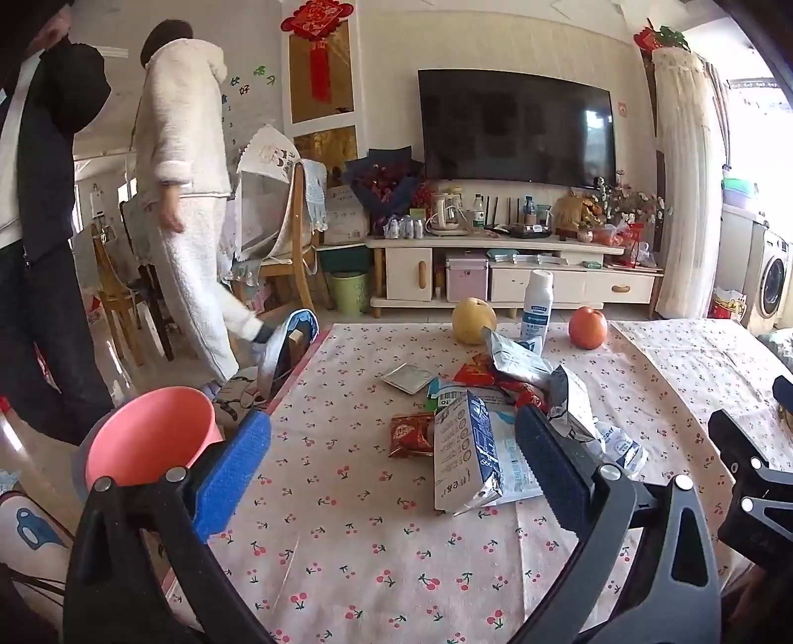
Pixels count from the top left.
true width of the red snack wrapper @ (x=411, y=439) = 4.6 centimeters.
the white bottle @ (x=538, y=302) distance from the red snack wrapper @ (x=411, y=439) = 31.1 centimeters.
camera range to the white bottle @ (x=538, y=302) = 46.2 centimeters.
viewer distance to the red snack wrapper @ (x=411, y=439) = 31.4 centimeters.
